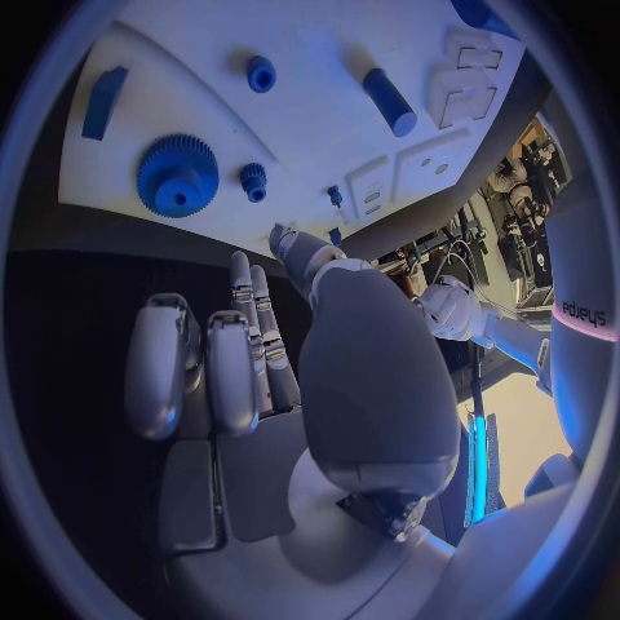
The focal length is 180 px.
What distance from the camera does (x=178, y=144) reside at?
2.87 inches

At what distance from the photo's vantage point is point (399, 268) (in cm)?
152.7

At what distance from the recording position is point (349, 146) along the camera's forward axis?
0.13 metres

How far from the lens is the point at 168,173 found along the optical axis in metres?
0.08

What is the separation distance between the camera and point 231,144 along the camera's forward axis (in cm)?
9.9

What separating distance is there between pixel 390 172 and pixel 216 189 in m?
0.20

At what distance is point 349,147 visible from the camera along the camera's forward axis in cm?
13.5

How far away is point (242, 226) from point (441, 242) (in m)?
1.48

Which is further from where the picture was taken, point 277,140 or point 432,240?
point 432,240

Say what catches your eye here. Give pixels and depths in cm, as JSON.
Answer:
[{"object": "large blue toothed gear", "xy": [176, 175], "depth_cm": 8.2}]

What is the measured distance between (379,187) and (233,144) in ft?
0.63

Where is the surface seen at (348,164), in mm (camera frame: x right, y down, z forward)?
(47, -124, 159)

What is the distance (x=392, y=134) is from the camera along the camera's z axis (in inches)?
5.06

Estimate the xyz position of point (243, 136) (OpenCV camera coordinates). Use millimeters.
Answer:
(-44, -100, 98)

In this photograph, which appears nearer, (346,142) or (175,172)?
(175,172)

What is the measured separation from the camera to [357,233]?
359mm

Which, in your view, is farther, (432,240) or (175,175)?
(432,240)
